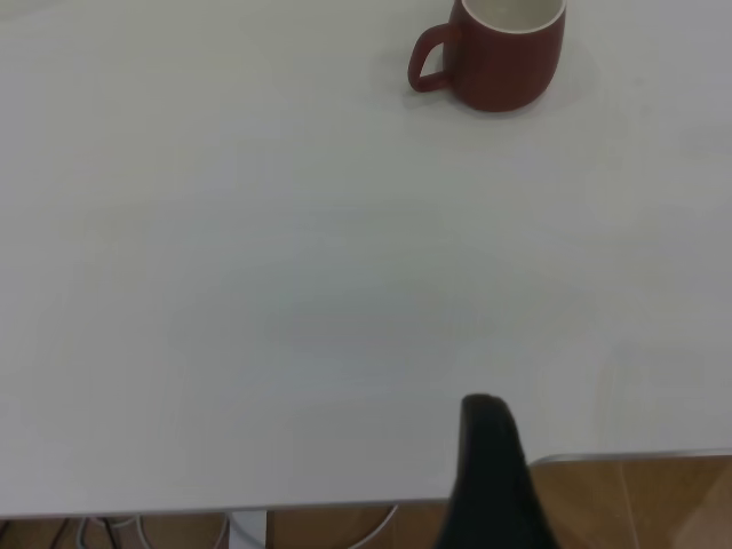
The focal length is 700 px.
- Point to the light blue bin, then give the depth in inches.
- I can't spot any light blue bin.
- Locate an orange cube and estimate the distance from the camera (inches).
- I don't see the orange cube anywhere in the frame.
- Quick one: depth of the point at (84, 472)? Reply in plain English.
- 17.7 inches.
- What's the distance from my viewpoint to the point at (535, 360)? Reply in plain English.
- I'd estimate 19.0 inches.
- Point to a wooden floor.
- (642, 504)
